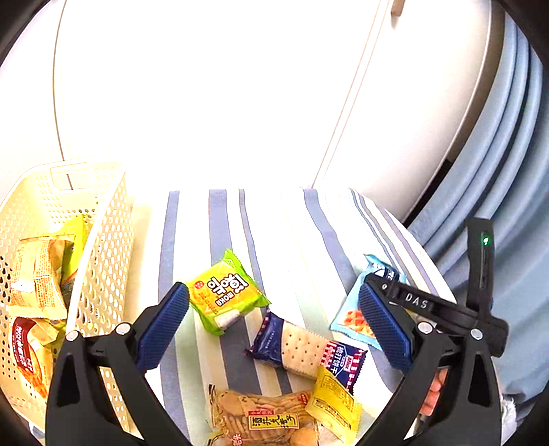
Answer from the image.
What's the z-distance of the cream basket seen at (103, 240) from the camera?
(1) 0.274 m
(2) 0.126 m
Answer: (2)
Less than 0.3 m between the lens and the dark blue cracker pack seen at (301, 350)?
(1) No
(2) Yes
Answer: (2)
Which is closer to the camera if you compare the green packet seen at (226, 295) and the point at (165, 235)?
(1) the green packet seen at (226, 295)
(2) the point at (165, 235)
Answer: (1)
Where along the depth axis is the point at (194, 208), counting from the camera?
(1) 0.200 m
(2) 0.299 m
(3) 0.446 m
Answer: (2)
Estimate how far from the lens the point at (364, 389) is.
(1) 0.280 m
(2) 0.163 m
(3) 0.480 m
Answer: (2)
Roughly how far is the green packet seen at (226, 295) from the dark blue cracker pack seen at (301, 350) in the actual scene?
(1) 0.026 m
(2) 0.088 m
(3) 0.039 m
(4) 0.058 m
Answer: (2)
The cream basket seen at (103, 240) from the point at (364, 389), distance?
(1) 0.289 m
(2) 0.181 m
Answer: (1)
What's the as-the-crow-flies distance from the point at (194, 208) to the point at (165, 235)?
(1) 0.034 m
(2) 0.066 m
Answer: (2)
